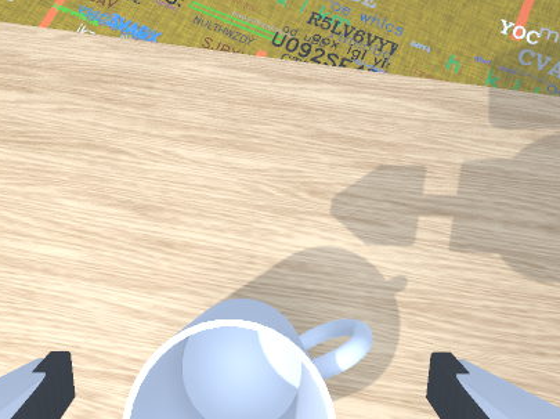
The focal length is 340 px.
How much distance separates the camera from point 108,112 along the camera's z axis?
0.27m

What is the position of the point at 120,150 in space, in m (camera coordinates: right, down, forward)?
(-0.133, -0.050, 0.267)

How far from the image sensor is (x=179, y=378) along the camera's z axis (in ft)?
0.75

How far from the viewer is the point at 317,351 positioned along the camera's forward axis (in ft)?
0.83

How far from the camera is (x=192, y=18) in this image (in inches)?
11.50

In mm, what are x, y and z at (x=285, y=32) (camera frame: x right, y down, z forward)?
(3, -157, 295)

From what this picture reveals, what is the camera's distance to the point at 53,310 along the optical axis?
0.24 meters

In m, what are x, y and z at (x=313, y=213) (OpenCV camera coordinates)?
(0.024, 0.002, 0.269)

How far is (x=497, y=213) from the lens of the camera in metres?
0.28

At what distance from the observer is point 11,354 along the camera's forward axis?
237mm

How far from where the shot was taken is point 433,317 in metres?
0.26

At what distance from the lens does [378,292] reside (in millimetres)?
262
